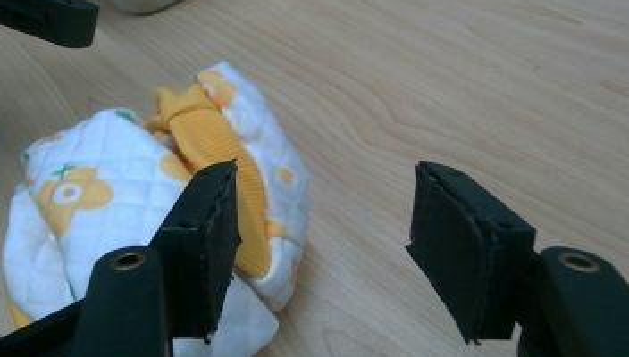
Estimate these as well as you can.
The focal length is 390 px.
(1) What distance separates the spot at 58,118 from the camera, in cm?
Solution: It's about 25.2 cm away.
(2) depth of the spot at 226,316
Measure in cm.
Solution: Close to 11.2 cm.
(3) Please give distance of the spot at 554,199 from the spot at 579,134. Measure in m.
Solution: Somewhere around 0.049 m.
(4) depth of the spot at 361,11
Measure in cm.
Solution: Looks like 30.5 cm.
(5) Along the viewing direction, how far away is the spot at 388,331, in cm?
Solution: Maybe 16.2 cm.
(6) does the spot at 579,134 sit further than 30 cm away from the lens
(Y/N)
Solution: N
